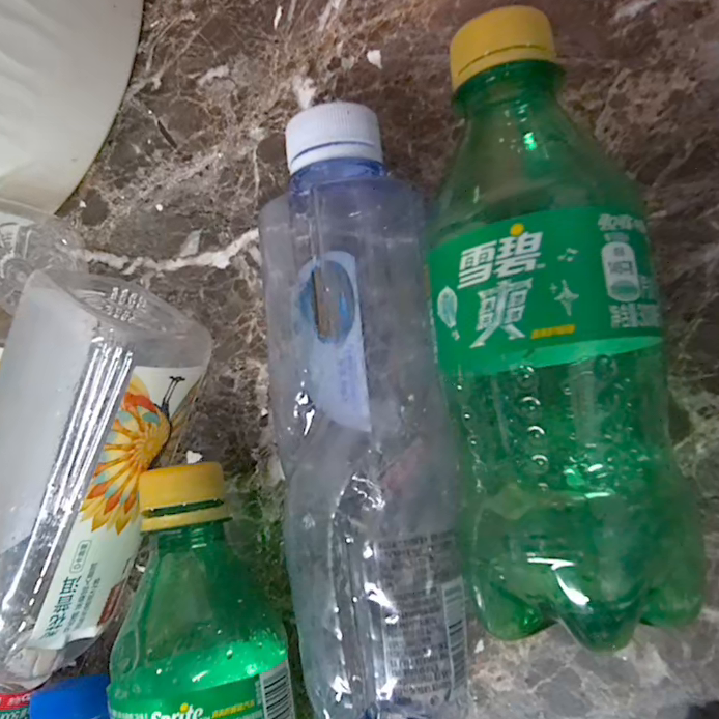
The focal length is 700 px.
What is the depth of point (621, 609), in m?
0.162
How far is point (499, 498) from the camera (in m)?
0.179
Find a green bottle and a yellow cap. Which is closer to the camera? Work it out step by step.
Green bottle: at (579, 529), depth ~ 16.6 cm
Yellow cap: at (511, 32), depth ~ 19.8 cm
Compare the depths: 16.6 < 19.8
Closer: green bottle
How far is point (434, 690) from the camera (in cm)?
19.3
